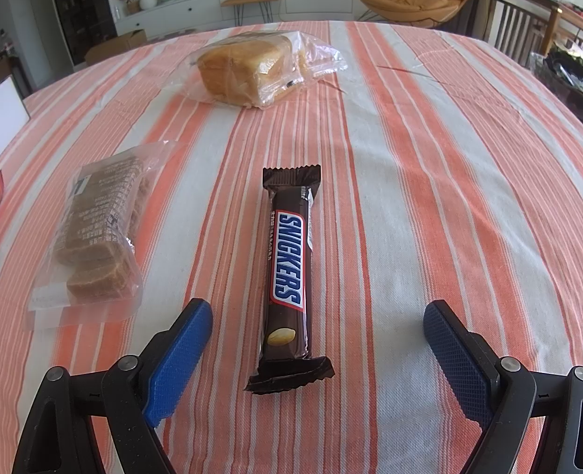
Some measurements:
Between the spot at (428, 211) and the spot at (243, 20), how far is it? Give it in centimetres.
Around 265.0 cm.

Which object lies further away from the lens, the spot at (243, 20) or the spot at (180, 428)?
Looks like the spot at (243, 20).

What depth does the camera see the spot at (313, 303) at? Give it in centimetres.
It's about 11.8 cm away.

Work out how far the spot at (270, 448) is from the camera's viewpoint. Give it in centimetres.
About 8.5 cm from the camera.

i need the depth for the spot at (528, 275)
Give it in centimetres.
Around 11.1 cm.

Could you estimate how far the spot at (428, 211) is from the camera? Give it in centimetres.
The camera is 14.0 cm from the spot at (428, 211).

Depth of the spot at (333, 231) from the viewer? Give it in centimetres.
I'd say 13.7 cm.

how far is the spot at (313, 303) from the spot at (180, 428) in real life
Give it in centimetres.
Around 7.8 cm, point to point.

